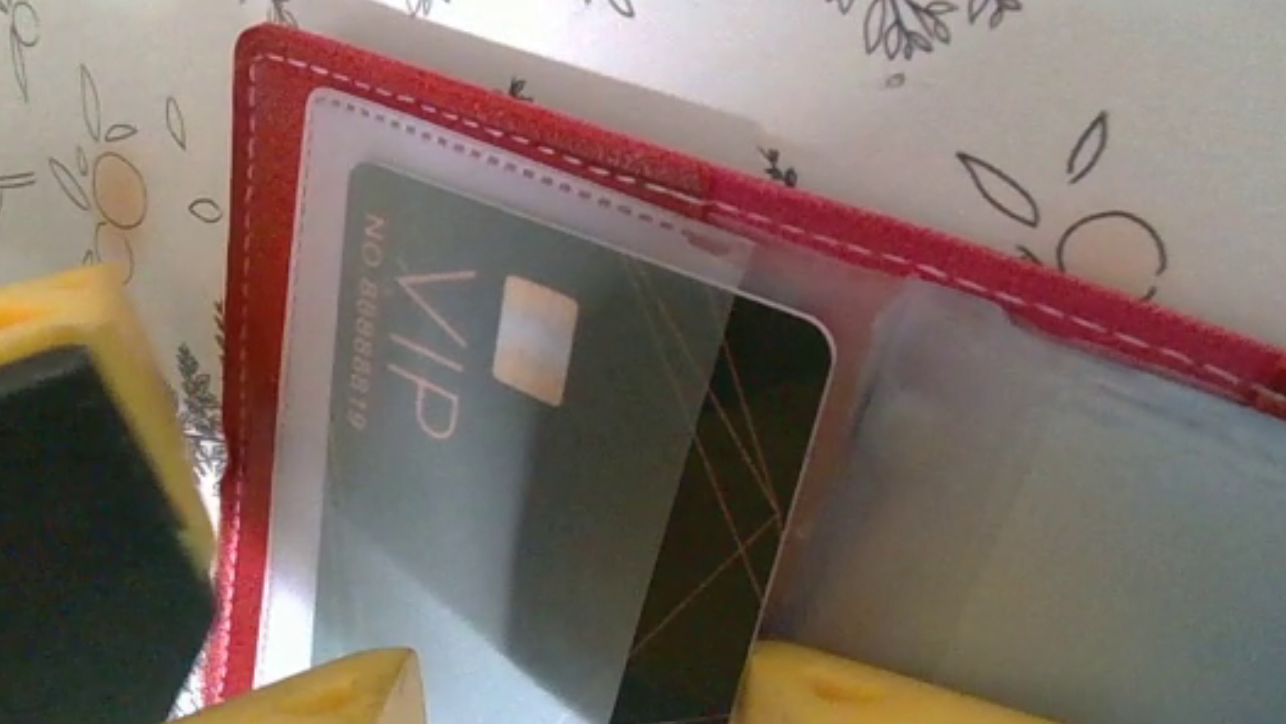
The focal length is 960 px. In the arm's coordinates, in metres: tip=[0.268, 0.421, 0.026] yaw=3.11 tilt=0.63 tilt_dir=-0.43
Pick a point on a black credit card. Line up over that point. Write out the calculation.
Black credit card: pixel (587, 448)
Where the gripper would land: (621, 652)
Offset right in the image ≈ -0.004 m
Offset up in the image ≈ 0.022 m
Image right, in the arm's axes = (cos(yaw), sin(yaw)) = (cos(3.11), sin(3.11)) = (-1.000, 0.032)
Image up, in the arm's axes = (-sin(yaw), cos(yaw)) = (-0.032, -1.000)
Move = offset right * image right + offset up * image up = -0.004 * (-1.000, 0.032) + 0.022 * (-0.032, -1.000) = (0.003, -0.022) m
New position = tip + move = (0.268, 0.421) + (0.003, -0.022) = (0.271, 0.399) m
Length of the move = sqrt(0.003^2 + (-0.022)^2) = 0.022 m
Lined up before moving (within 0.02 m)? 0.022 >= 0.02, so no
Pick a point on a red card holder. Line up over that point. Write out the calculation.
Red card holder: pixel (517, 143)
Where the gripper would land: (621, 652)
Offset right in the image ≈ -0.012 m
Offset up in the image ≈ 0.052 m
Image right, in the arm's axes = (cos(yaw), sin(yaw)) = (cos(3.11), sin(3.11)) = (-1.000, 0.032)
Image up, in the arm's axes = (-sin(yaw), cos(yaw)) = (-0.032, -1.000)
Move = offset right * image right + offset up * image up = -0.012 * (-1.000, 0.032) + 0.052 * (-0.032, -1.000) = (0.010, -0.052) m
New position = tip + move = (0.268, 0.421) + (0.010, -0.052) = (0.278, 0.369) m
Length of the move = sqrt(0.010^2 + (-0.052)^2) = 0.053 m
Lined up before moving (within 0.02 m)? 0.053 >= 0.02, so no
